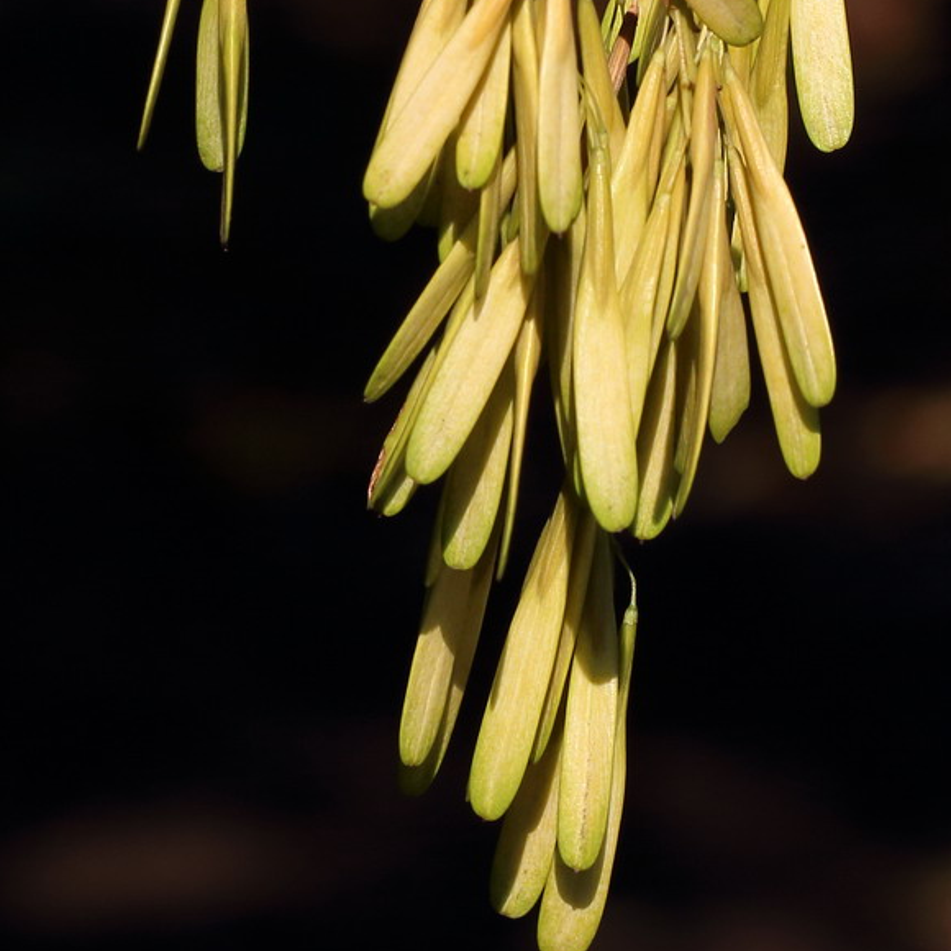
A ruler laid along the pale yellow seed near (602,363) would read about 3.7 centimetres.
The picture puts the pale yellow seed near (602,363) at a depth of 25.3 centimetres.
